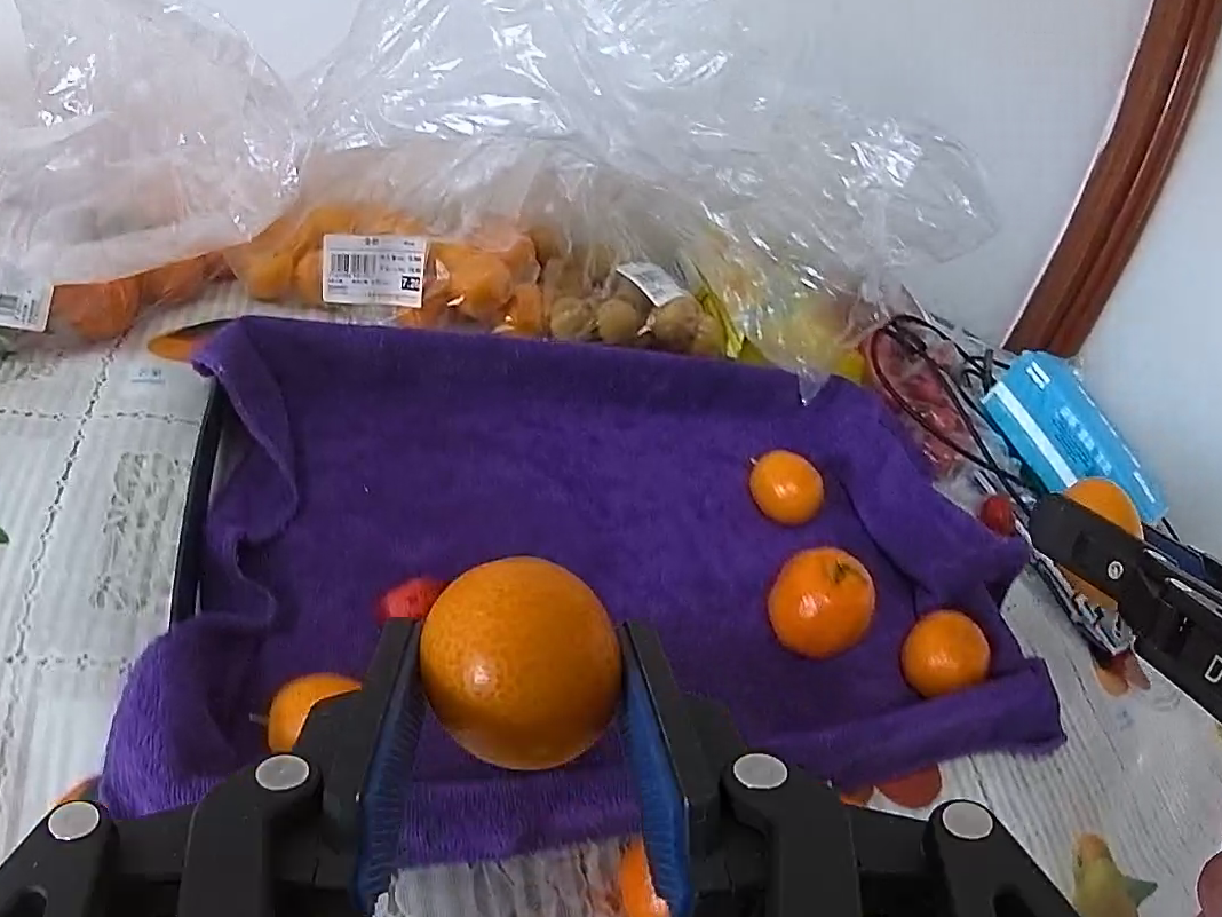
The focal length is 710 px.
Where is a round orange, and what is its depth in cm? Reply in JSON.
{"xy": [520, 662], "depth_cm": 9.6}
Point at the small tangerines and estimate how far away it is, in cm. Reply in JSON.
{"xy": [819, 601], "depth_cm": 24.4}
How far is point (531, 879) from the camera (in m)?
0.18
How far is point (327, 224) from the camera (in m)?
0.34
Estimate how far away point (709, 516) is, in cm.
30.8
